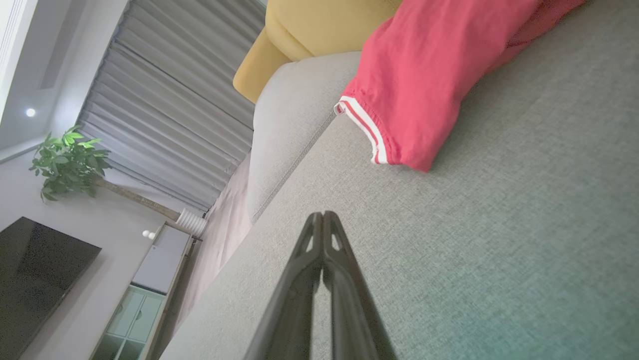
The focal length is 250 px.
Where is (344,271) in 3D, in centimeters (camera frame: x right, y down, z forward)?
(0.7, 2.1, 7.1)

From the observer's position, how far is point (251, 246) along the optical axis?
381 mm

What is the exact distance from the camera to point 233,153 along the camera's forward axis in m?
3.71

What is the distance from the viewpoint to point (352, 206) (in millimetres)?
225

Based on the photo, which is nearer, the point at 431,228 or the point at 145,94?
the point at 431,228

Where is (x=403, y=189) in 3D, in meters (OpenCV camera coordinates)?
(0.064, -0.008, 0.189)

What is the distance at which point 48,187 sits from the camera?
2506mm

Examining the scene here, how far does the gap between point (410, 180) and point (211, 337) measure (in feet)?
1.08

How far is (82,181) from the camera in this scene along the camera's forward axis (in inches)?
109.37

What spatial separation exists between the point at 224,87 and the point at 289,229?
141.34 inches

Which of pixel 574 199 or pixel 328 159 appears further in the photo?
pixel 328 159

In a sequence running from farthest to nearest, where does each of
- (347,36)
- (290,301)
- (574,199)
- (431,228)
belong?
1. (347,36)
2. (431,228)
3. (574,199)
4. (290,301)

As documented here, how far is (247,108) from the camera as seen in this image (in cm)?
345.7

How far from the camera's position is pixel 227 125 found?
351.0 cm

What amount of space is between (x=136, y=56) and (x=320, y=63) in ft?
10.82

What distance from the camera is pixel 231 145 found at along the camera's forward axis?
364.1 cm

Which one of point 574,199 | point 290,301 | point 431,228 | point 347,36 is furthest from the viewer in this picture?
point 347,36

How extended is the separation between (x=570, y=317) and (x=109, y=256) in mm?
3261

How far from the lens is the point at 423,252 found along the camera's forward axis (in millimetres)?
154

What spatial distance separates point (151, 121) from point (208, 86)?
90.7cm

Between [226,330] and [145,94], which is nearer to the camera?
[226,330]

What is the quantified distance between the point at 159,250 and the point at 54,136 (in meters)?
2.07

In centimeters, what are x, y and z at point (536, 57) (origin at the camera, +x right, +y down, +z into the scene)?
(14.5, -9.5, 15.7)
